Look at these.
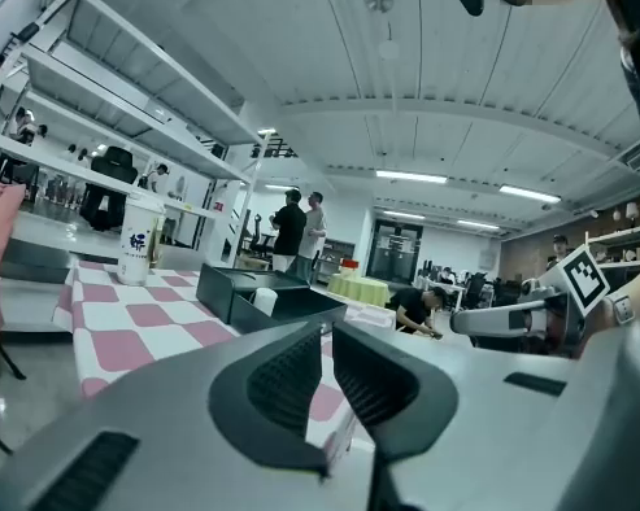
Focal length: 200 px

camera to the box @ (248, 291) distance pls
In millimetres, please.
370
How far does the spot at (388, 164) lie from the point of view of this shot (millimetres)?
3454
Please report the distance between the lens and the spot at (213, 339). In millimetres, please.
280
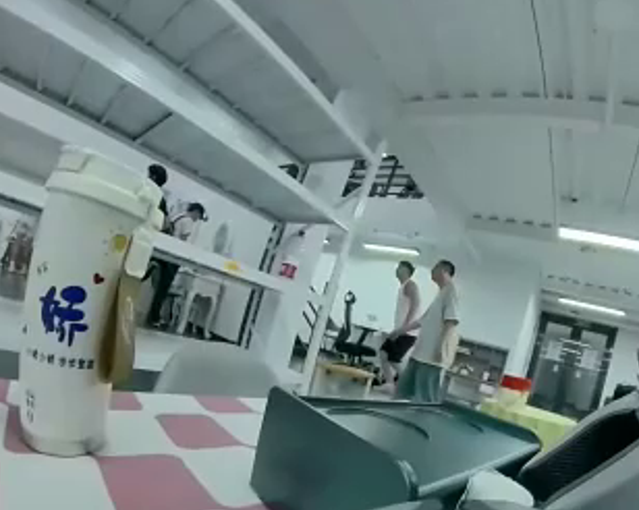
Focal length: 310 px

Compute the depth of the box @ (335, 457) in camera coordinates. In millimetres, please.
150
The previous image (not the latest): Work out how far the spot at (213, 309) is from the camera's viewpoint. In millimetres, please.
367
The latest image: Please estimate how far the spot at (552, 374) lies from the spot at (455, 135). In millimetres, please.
3466
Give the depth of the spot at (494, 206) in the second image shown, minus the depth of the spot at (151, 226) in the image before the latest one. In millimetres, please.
3192
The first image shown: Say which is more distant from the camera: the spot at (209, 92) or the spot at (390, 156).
spot at (390, 156)
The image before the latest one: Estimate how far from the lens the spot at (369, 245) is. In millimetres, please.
4956
